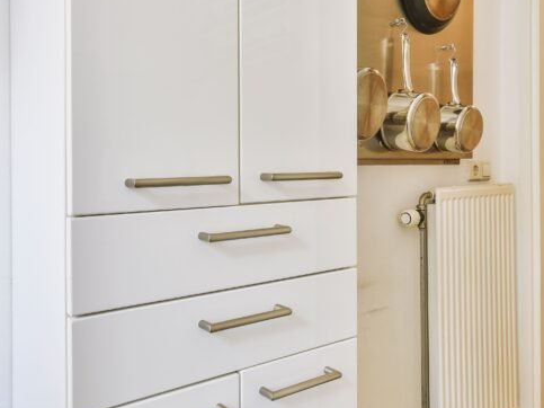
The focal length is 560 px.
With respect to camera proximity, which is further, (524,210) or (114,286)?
(524,210)

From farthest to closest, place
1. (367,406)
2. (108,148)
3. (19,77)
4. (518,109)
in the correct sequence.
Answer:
(518,109) > (367,406) > (19,77) > (108,148)

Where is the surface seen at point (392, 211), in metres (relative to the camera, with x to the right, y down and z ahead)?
(0.40, 0.02, 1.96)

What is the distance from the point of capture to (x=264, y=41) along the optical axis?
3.86 feet

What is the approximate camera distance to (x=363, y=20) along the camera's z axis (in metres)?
1.81

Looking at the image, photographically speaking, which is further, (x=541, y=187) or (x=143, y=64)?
(x=541, y=187)

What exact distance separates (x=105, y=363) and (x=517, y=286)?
188 centimetres

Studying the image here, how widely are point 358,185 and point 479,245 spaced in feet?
1.91

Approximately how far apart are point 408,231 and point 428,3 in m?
0.78

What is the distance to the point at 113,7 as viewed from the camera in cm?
94

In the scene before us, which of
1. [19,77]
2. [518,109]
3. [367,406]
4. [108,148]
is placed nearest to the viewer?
[108,148]

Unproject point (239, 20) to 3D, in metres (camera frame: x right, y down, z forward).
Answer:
(-0.07, -0.38, 1.13)

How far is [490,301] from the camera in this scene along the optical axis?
7.21 ft

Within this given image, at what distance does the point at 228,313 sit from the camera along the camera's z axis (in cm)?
115

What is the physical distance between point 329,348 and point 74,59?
88 cm

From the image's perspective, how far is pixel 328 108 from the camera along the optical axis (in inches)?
52.2

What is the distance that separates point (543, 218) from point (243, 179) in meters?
1.64

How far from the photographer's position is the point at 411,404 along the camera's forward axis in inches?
80.9

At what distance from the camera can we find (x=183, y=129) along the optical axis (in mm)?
1052

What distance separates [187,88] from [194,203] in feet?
0.73

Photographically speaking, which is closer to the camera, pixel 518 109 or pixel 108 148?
pixel 108 148

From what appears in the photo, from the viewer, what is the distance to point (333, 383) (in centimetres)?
139

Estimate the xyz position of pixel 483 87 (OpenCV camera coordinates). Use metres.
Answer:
(0.83, -0.47, 2.31)
